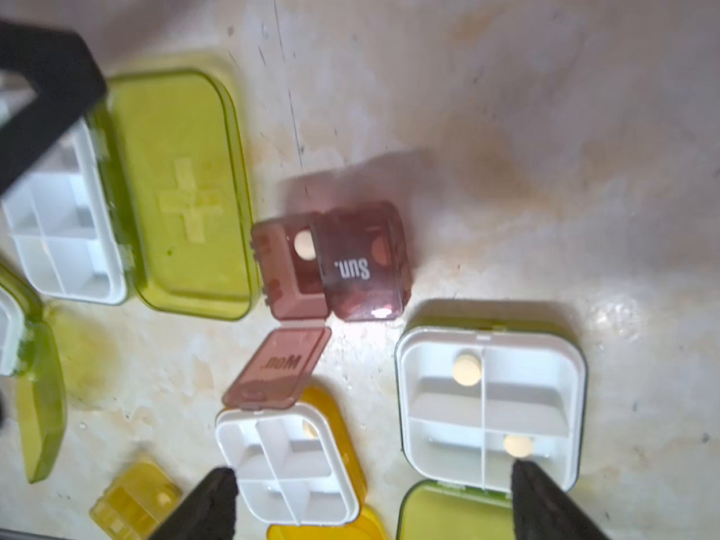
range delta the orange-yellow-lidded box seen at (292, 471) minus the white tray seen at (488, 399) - 4cm.
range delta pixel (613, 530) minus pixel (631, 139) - 4cm.
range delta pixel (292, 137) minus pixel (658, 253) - 3cm.
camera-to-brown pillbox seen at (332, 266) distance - 14cm.
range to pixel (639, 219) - 13cm.
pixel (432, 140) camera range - 14cm.
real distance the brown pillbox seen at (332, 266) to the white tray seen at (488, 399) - 8cm.
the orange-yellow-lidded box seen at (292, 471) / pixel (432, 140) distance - 16cm.
